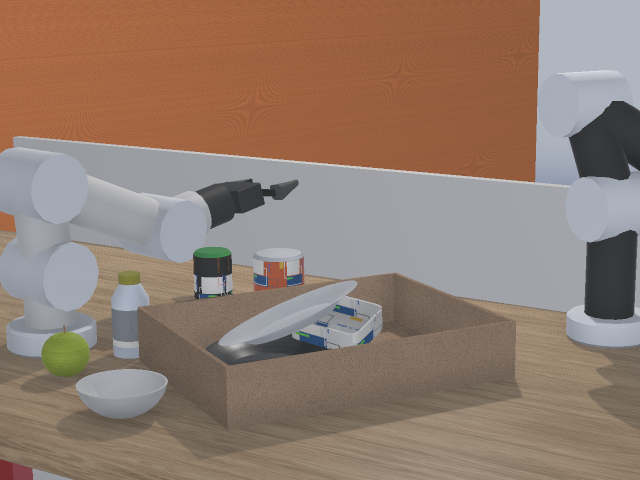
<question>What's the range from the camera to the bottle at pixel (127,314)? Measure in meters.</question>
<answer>It's about 1.73 meters away.</answer>
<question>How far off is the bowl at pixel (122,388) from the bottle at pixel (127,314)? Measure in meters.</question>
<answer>That's roughly 0.18 meters.</answer>
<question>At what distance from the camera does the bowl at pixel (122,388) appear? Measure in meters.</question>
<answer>1.57 meters.</answer>
